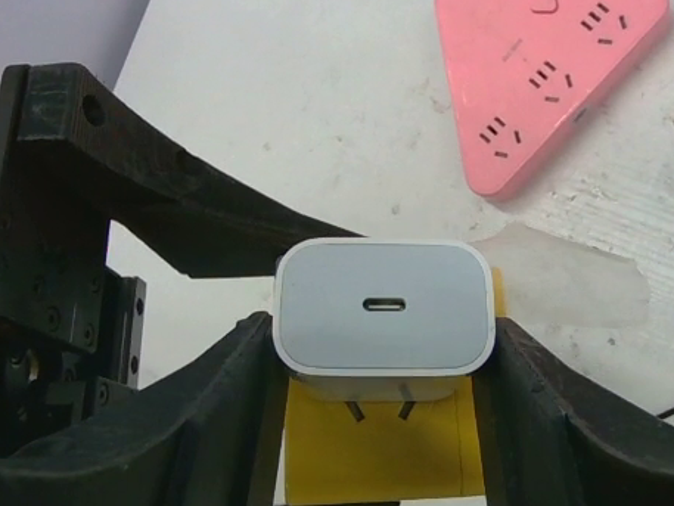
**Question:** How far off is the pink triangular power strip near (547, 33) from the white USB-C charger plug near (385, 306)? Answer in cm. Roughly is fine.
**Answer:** About 29 centimetres, straight-line.

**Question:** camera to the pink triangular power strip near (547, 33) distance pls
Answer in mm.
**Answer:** I'd estimate 354 millimetres.

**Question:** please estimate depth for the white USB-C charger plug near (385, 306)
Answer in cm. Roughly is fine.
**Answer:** Roughly 12 centimetres from the viewpoint.

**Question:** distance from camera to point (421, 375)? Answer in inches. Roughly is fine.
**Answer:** Its depth is about 5 inches.

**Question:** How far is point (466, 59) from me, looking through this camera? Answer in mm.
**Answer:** Approximately 377 millimetres.

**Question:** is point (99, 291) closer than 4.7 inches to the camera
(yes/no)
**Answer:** No

